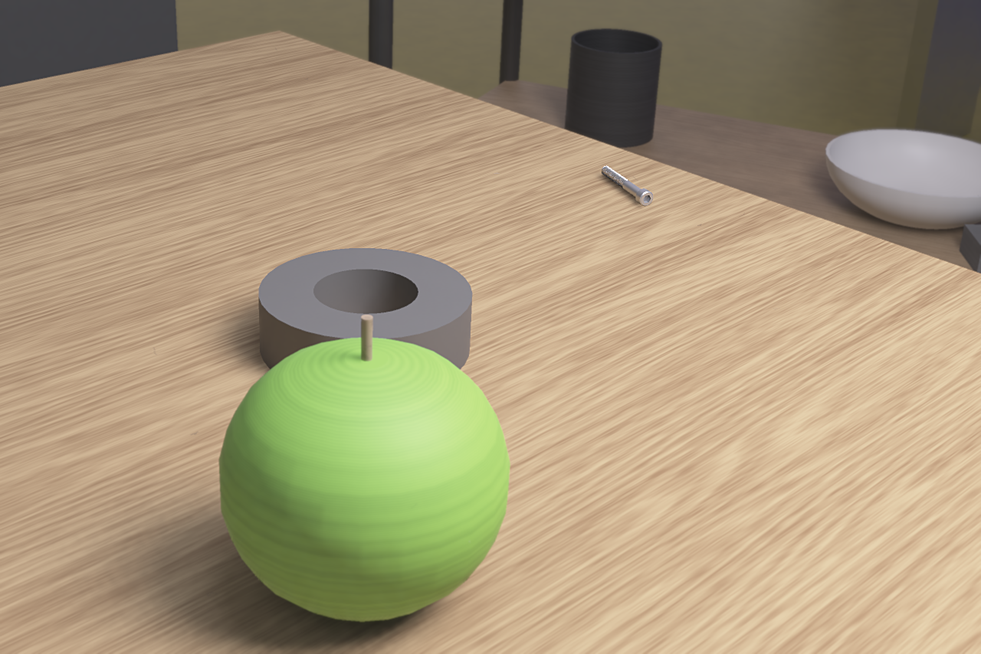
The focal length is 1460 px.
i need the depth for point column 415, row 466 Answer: That's 30.4 cm.
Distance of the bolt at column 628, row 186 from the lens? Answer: It's about 57.9 cm away.
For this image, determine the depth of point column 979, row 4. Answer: Roughly 318.7 cm.
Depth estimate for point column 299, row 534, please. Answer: It's roughly 30.4 cm from the lens.
